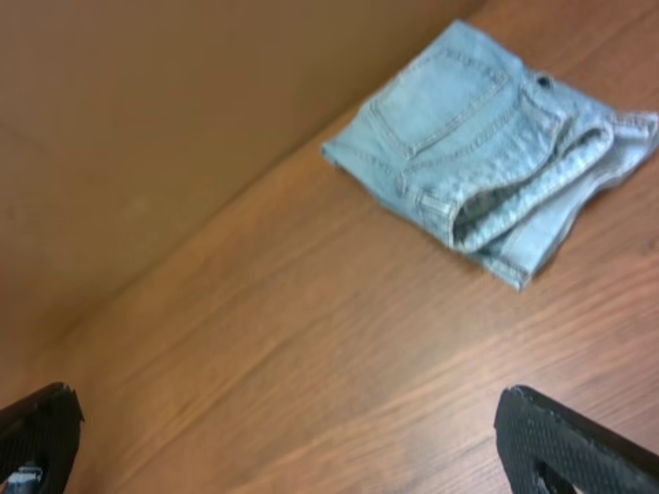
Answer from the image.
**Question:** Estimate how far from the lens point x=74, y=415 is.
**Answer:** 9.0cm

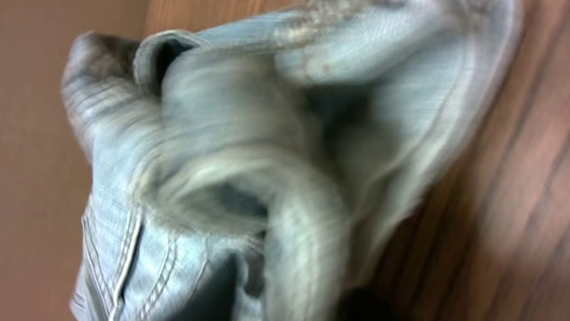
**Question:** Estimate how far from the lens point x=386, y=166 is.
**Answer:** 10.9cm

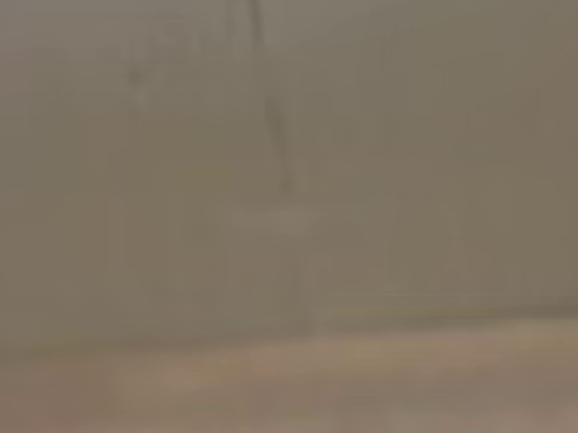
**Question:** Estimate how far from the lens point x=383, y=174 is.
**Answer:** 59.8cm

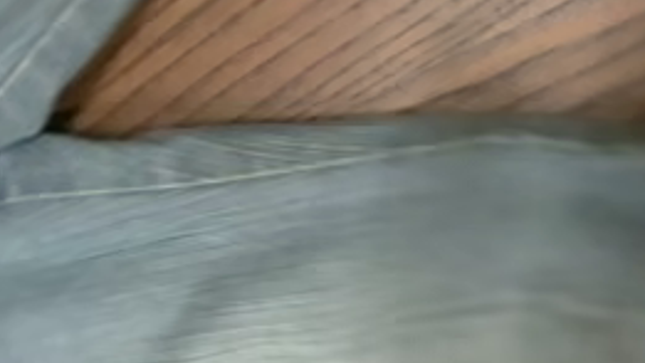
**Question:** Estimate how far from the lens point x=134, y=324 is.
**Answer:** 29.6cm

